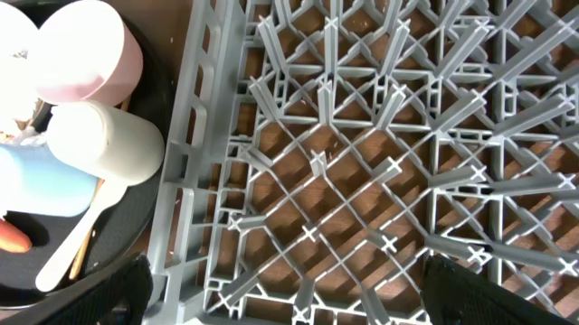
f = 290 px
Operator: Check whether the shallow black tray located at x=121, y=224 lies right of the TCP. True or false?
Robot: false
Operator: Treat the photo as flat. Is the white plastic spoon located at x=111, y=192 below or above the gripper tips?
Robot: above
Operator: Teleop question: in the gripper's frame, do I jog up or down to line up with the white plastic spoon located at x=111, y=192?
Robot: down
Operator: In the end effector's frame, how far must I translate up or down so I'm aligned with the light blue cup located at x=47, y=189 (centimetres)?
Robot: down: 6.7
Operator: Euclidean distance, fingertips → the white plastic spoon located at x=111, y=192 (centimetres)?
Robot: 29.5
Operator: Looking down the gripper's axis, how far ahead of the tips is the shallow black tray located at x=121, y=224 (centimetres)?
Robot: 18.8
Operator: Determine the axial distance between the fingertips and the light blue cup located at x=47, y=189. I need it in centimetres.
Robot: 16.8
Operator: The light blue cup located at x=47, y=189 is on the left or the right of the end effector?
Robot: left
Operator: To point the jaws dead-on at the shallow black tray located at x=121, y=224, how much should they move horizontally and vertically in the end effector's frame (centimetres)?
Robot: left: 18.1, down: 12.3
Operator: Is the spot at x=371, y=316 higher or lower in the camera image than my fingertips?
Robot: lower
